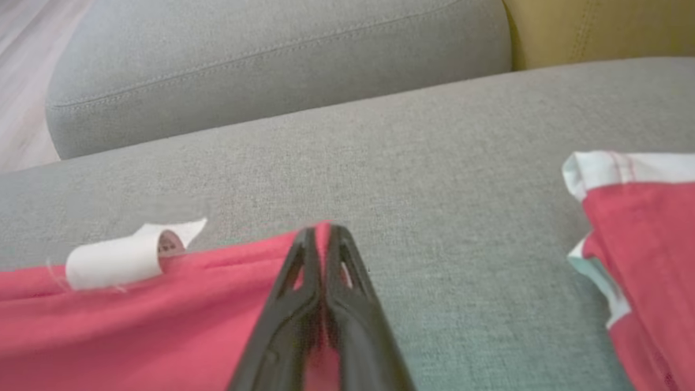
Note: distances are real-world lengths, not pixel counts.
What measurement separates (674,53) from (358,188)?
34.3 cm

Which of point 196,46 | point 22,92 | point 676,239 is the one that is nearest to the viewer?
point 676,239

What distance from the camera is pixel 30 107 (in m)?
1.118

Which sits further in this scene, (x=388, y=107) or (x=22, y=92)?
(x=22, y=92)

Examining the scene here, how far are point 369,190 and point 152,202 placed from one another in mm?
129

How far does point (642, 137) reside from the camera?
20.6 cm

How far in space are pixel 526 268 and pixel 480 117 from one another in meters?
0.106

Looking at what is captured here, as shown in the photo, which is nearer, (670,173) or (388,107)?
(670,173)

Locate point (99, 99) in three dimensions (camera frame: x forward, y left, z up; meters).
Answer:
(0.405, 0.270, 0.105)

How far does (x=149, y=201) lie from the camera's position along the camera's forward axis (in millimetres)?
225

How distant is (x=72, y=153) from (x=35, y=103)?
0.969 meters

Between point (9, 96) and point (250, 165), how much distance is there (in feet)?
4.760

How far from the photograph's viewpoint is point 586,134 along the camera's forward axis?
21.1 cm

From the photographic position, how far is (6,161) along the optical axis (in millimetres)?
954

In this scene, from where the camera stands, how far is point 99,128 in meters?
0.414

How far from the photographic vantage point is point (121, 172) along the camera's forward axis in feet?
0.838

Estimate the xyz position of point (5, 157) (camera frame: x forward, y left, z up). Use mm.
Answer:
(971, 924, 104)

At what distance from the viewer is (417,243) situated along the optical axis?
17.6 centimetres

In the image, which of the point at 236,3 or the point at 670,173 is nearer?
the point at 670,173

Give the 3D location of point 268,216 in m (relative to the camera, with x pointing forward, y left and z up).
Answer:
(0.200, 0.041, -0.011)

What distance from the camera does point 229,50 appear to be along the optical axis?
398 mm

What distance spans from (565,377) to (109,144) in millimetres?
463

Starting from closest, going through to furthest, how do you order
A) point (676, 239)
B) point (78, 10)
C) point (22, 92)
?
1. point (676, 239)
2. point (22, 92)
3. point (78, 10)
